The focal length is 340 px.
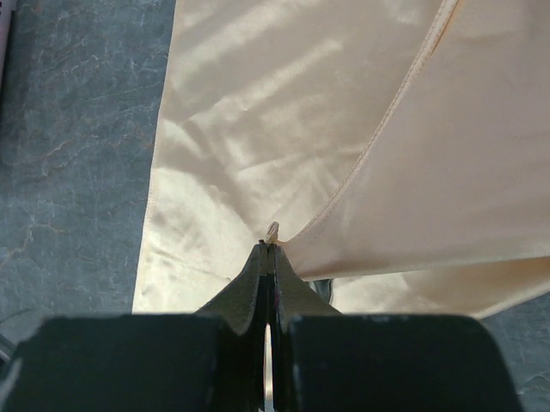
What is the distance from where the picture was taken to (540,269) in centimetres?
17.1

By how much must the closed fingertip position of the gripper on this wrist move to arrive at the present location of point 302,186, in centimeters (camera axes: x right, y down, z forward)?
(2.3, -3.5, 9.1)

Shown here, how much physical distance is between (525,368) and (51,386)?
0.757 feet

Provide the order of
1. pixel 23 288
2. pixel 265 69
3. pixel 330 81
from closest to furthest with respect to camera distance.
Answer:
pixel 330 81
pixel 265 69
pixel 23 288

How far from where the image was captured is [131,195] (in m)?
0.33

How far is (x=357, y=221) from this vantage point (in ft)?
0.60

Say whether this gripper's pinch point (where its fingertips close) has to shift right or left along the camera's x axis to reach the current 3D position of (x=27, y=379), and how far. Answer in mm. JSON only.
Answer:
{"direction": "left", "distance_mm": 20}

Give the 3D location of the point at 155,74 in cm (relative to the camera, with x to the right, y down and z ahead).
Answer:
(-10.8, -12.2, 30.8)

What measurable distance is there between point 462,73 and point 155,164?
0.817ft

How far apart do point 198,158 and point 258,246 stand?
16.4 centimetres

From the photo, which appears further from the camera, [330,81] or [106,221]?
[106,221]

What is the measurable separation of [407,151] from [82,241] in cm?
34.6

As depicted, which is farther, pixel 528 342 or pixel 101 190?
pixel 101 190

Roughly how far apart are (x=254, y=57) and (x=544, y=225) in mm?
213

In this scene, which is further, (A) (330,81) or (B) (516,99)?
(A) (330,81)

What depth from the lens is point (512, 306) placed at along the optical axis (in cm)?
18.3

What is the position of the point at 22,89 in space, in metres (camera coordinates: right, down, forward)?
(-0.318, -0.149, 0.421)

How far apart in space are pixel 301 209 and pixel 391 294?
8.3 cm

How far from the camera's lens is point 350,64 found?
0.22 meters

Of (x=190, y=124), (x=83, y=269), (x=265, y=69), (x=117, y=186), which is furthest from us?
(x=83, y=269)

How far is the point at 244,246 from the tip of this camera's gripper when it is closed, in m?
0.12

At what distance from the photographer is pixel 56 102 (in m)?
0.39

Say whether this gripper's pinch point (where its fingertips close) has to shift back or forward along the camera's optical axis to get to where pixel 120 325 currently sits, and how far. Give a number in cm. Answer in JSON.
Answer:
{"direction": "back", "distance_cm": 11.5}

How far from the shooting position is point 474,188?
175 mm

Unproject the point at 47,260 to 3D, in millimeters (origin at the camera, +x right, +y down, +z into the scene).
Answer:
(-275, 65, 405)

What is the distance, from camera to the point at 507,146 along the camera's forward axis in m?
0.17

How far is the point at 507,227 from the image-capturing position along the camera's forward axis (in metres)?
0.17
